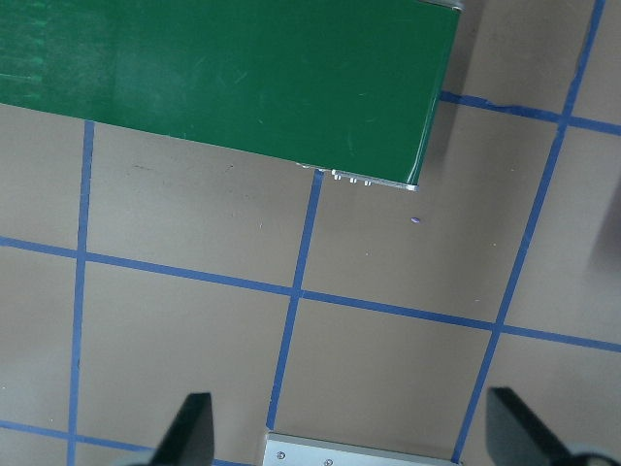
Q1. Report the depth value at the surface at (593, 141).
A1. 47 centimeters.

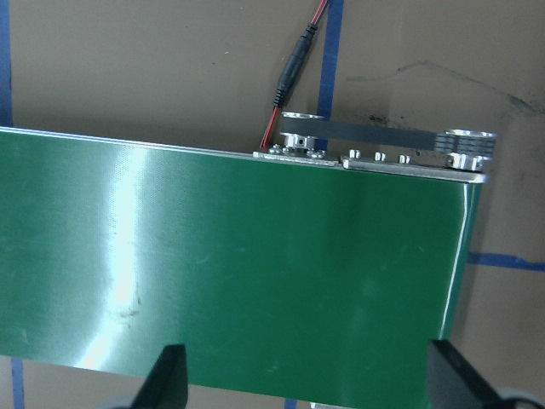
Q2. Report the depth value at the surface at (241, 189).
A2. 23 centimeters.

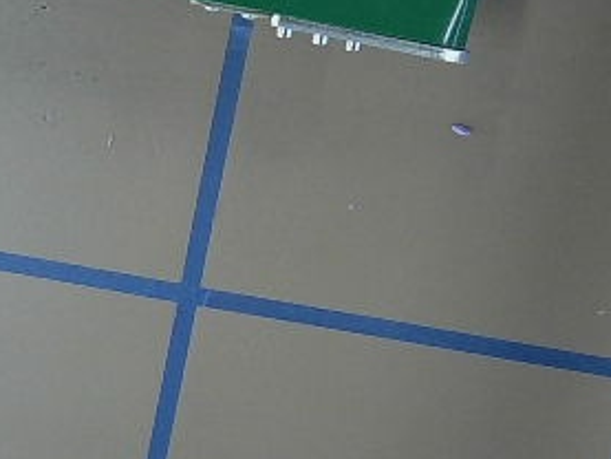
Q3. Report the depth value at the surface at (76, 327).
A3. 52 centimeters.

